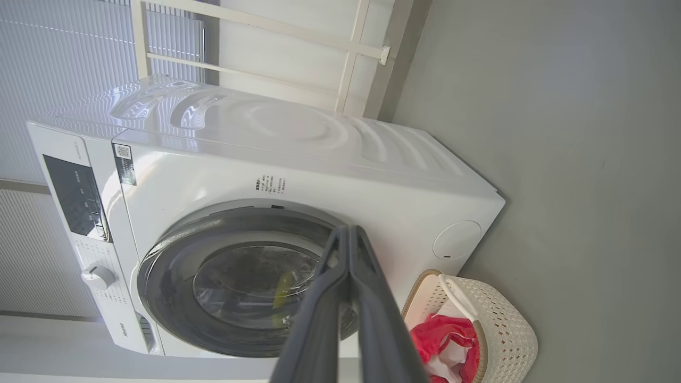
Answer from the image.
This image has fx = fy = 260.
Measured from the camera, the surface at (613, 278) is 314 mm away.
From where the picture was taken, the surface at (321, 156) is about 440 mm away.
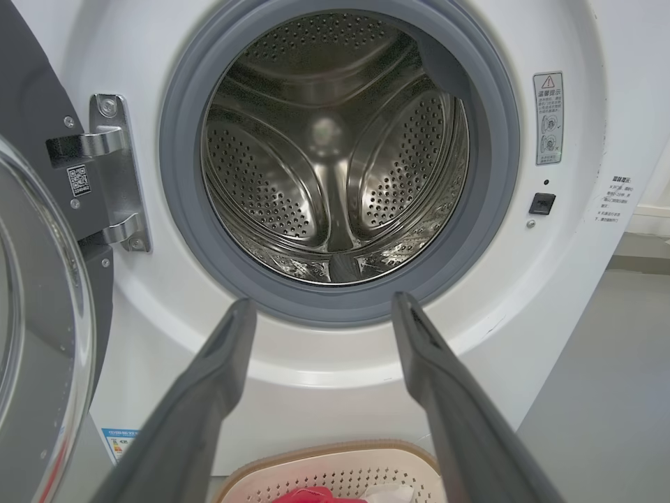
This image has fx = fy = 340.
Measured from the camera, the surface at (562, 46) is 259 mm away.
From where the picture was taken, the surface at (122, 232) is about 269 mm away.
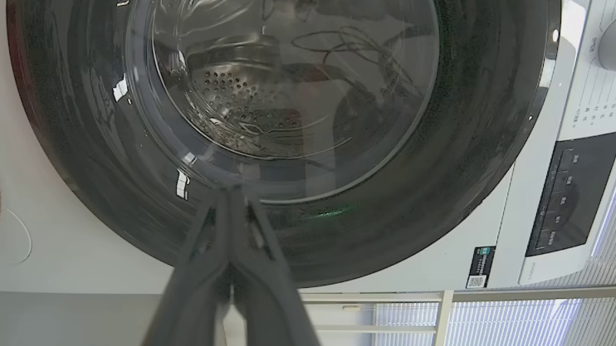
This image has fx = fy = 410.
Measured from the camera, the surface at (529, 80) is 359 mm away.
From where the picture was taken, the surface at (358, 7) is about 355 mm away.
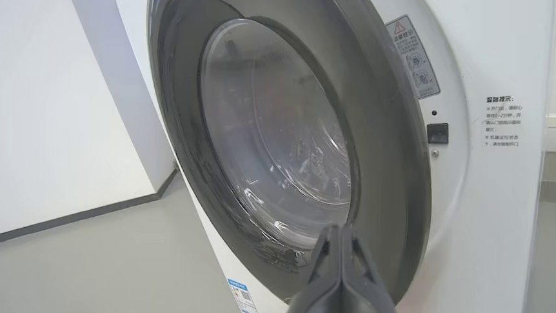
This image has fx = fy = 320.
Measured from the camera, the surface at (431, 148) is 316 mm away.
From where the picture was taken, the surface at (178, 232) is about 1288 mm away.
